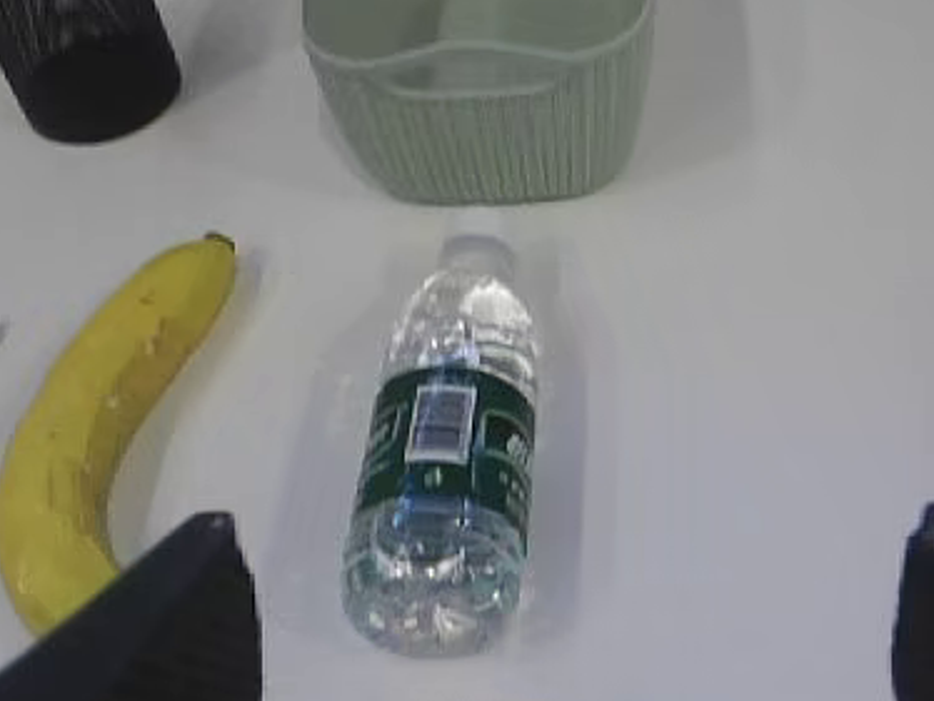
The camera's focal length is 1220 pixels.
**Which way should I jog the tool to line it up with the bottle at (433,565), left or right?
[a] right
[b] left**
b

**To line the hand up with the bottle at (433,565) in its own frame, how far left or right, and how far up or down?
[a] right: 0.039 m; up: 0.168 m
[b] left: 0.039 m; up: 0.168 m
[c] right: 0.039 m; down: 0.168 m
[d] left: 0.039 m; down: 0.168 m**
d

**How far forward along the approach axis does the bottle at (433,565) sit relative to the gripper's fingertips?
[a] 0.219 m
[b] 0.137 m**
a

